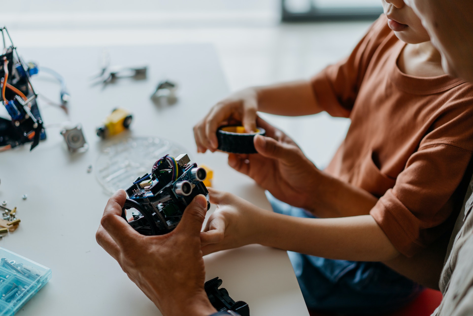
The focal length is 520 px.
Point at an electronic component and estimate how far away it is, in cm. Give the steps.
Position in the image: (164, 194)
Edges: (132, 226), (195, 163)
Span in the image = √((195 − 132)² + (226 − 163)²) = 89 px
True span ≈ 10.3 cm
Depth = focal length × true span ÷ span in the image = 520 × 10.3 ÷ 89 = 60.2 cm
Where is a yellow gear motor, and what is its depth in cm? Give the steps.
Position in the image: (115, 123)
Edges: (97, 135), (129, 112)
Span in the image = √((129 − 97)² + (135 − 112)²) = 39 px
True span ≈ 6.3 cm
Depth = focal length × true span ÷ span in the image = 520 × 6.3 ÷ 39 = 84.0 cm
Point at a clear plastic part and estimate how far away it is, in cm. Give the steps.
Position in the image: (131, 159)
Edges: (96, 175), (174, 142)
Span in the image = √((174 − 96)² + (175 − 142)²) = 85 px
True span ≈ 12.7 cm
Depth = focal length × true span ÷ span in the image = 520 × 12.7 ÷ 85 = 77.7 cm
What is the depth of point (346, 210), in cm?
77.2
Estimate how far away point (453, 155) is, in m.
0.641
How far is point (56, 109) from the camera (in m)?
0.851
